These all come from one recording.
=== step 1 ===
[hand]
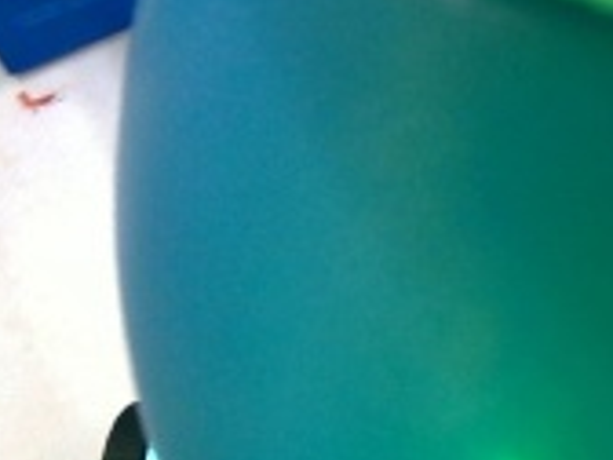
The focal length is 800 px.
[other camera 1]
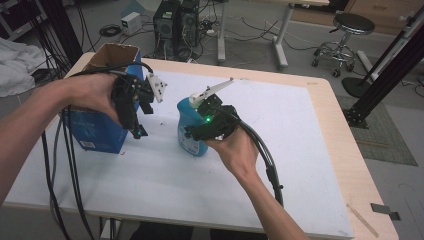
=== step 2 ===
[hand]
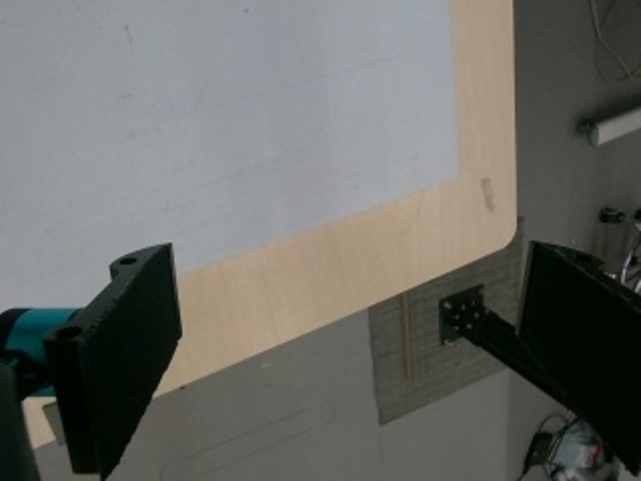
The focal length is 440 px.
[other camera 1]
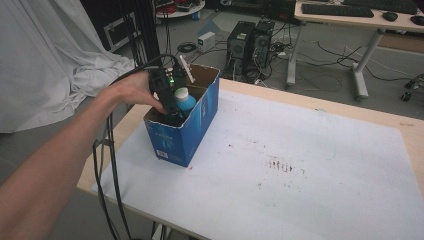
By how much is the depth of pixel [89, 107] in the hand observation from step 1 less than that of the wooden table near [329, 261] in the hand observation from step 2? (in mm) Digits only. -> 176
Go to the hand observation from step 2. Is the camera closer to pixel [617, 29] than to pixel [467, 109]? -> no
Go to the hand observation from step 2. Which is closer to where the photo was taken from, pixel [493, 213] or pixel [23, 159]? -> pixel [23, 159]
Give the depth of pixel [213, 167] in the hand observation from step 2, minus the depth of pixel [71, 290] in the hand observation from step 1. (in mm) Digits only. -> 114
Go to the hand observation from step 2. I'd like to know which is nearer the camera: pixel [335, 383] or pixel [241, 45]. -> pixel [241, 45]
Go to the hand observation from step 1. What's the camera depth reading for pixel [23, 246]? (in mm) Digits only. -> 235
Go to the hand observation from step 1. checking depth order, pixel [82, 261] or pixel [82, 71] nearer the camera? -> pixel [82, 261]
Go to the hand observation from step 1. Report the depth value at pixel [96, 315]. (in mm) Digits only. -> 220
